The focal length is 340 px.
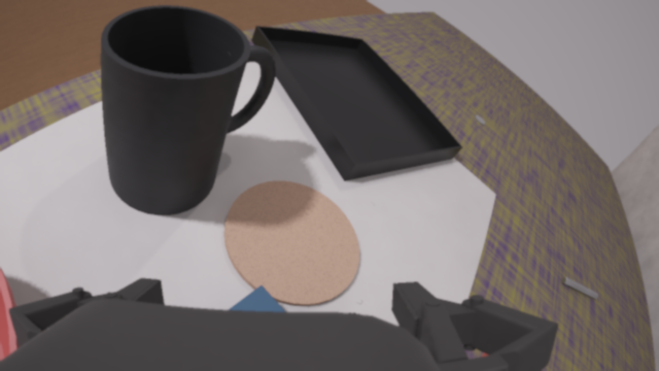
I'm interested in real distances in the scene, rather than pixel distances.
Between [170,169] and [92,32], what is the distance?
7.481 ft

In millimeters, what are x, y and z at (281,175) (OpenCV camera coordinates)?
(-34, -7, 235)

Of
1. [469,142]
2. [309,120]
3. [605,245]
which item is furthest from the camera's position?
[605,245]

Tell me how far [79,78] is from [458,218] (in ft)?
1.143

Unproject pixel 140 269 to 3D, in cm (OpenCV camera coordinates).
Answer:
(-9.8, 4.4, 15.2)

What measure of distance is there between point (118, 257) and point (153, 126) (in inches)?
2.99

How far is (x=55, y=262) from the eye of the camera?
13.1 cm

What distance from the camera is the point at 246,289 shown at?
0.172 meters

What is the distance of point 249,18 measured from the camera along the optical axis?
2.479m

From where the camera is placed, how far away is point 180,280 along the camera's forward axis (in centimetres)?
15.9

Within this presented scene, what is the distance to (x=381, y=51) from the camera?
0.477 m

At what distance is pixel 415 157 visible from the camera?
0.292 meters

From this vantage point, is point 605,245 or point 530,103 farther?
point 530,103

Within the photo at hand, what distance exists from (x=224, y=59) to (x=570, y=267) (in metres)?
0.422

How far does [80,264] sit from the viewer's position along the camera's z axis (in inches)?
5.42

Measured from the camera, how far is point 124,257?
0.498 feet

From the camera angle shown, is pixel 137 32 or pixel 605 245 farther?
pixel 605 245
